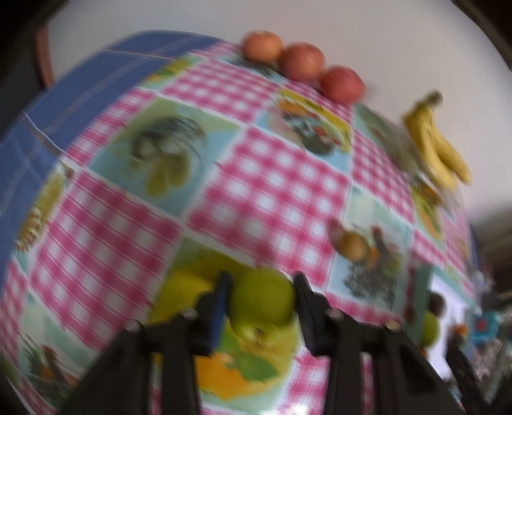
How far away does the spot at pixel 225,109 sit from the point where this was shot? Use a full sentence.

The distance between the lens and the spot at pixel 225,109 is 17.8 cm.

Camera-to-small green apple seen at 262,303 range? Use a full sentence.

The camera is separated from the small green apple seen at 262,303 by 8.7 cm.

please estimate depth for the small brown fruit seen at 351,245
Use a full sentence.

In camera coordinates, the small brown fruit seen at 351,245 has a depth of 14.3 cm.

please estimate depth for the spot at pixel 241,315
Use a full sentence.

The spot at pixel 241,315 sits 8.9 cm from the camera.

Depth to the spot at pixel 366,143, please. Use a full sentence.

The z-distance from the camera to the spot at pixel 366,143 is 23.4 cm.

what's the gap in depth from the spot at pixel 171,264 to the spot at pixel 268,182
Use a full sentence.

The depth offset of the spot at pixel 268,182 relative to the spot at pixel 171,264 is 4.2 cm.

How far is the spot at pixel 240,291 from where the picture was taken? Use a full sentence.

The z-distance from the camera to the spot at pixel 240,291 is 9.4 cm.

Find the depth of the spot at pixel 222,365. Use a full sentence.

Looking through the camera, the spot at pixel 222,365 is about 10.6 cm away.

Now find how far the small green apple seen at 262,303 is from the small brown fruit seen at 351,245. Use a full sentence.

The 3D distance between the small brown fruit seen at 351,245 and the small green apple seen at 262,303 comes to 9.3 cm.

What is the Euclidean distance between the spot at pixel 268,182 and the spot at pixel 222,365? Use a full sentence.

The distance from the spot at pixel 268,182 to the spot at pixel 222,365 is 14.6 cm.

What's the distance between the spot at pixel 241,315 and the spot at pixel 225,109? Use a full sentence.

Taking depth into account, the spot at pixel 241,315 and the spot at pixel 225,109 are 19.0 cm apart.

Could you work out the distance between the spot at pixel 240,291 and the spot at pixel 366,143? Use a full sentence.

distance from the spot at pixel 240,291 to the spot at pixel 366,143 is roughly 26.3 cm

